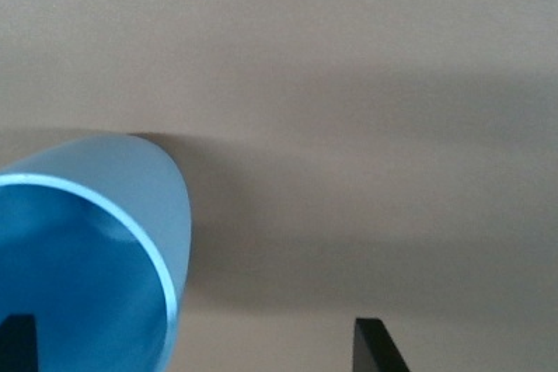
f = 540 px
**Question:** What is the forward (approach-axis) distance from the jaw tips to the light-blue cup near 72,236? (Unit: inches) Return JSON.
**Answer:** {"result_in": 3.2}

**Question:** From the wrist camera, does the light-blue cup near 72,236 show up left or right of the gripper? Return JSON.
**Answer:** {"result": "left"}

